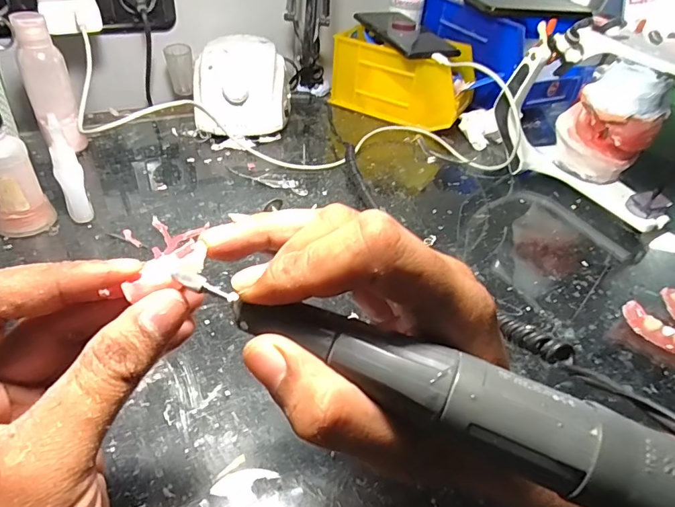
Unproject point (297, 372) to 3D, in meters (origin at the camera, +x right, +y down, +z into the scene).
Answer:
(-0.012, 0.035, 0.135)

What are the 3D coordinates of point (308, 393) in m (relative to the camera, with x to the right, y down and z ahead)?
(-0.008, 0.041, 0.131)

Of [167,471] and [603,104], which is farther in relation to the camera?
[603,104]

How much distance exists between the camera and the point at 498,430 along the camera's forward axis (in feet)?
0.410

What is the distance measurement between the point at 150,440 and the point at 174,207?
220 mm

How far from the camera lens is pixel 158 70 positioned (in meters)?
0.566

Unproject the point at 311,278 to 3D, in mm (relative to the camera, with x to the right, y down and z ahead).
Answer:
(-8, 7, 133)

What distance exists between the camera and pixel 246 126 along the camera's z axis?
19.60 inches

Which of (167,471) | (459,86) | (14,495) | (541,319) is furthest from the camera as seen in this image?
(459,86)

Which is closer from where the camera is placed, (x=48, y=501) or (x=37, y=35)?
(x=48, y=501)

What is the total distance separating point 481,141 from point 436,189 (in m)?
0.121

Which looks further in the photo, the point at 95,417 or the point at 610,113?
the point at 610,113

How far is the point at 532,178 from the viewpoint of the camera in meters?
0.508

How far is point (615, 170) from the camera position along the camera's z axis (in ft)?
1.494

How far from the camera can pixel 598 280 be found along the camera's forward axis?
0.384m

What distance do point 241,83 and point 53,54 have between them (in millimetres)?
173

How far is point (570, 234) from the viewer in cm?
49.4

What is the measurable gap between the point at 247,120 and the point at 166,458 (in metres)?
0.361

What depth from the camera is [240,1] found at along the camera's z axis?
57.0 centimetres

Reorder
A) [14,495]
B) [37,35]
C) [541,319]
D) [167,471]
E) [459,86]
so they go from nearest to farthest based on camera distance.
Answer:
[14,495]
[167,471]
[541,319]
[37,35]
[459,86]

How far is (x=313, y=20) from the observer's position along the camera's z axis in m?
0.547

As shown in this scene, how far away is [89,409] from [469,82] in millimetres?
569

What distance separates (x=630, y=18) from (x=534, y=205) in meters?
0.787
